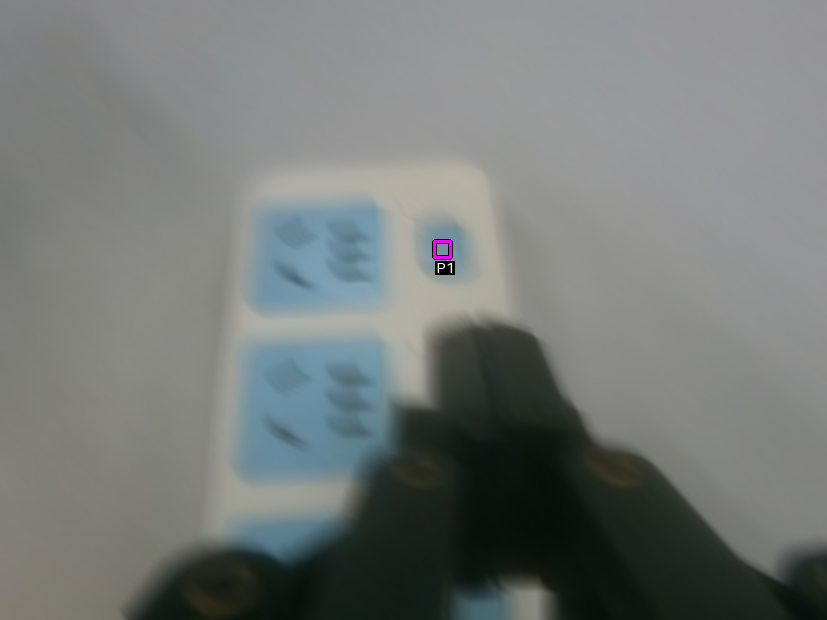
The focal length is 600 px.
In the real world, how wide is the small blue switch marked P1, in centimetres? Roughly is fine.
1 cm.
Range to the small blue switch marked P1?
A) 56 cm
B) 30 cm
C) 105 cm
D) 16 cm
D
